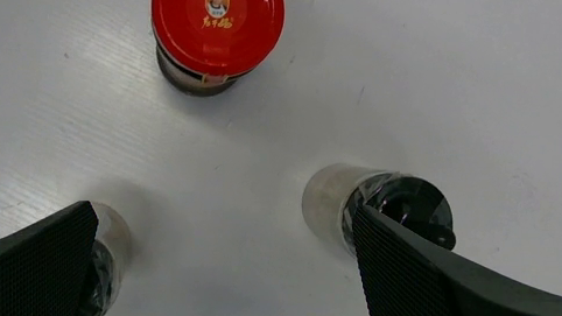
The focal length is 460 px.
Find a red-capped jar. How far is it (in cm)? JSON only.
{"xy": [216, 2], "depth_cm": 22.1}
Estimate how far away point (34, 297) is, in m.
0.109
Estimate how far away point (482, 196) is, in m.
0.393
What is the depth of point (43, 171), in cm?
33.7
